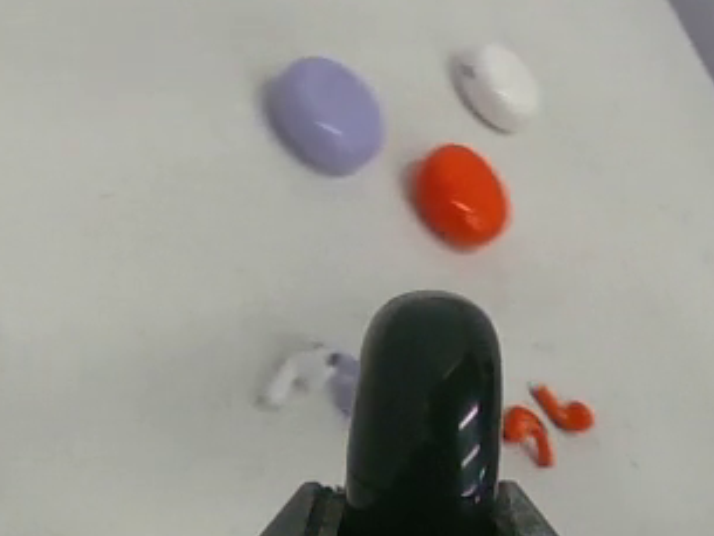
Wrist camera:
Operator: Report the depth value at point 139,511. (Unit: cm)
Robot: 26.0 cm.
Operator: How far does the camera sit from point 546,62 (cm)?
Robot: 57.2 cm.
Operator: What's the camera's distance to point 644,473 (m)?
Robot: 0.426 m.
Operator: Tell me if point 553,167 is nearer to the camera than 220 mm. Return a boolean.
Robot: False
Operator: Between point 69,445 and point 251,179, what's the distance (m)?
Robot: 0.137 m.
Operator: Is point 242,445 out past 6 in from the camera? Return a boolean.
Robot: True
